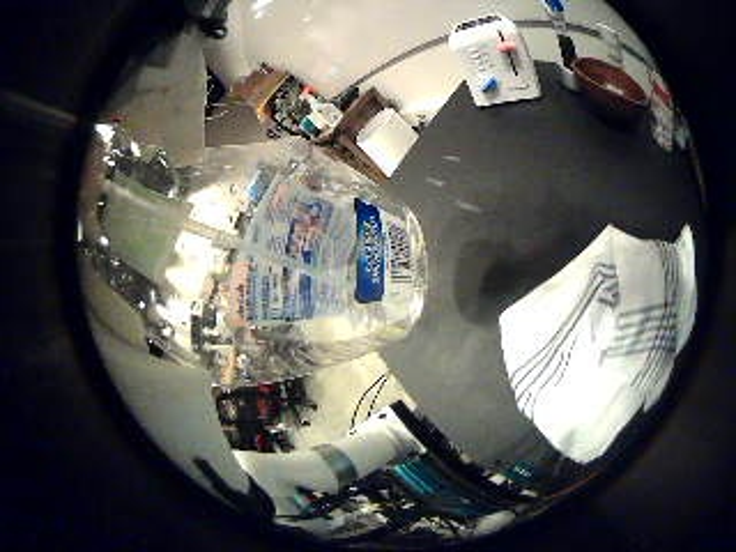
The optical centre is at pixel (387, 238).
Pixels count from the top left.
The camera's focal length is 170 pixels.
Figure out whether the spot at (504, 196) or the spot at (525, 318) is nearer the camera. the spot at (525, 318)
Figure out whether the spot at (428, 212) or the spot at (461, 290) is nearer the camera. the spot at (461, 290)
Figure out whether the spot at (401, 164) or the spot at (346, 106) is nearer the camera. the spot at (401, 164)
What's the 3D distance the spot at (504, 196) to the spot at (346, 106)? about 1.184 m
What distance is the spot at (325, 113) from the camera at? about 0.792 m
Give me the direct distance from the spot at (401, 164) to the spot at (325, 113). about 0.711 m
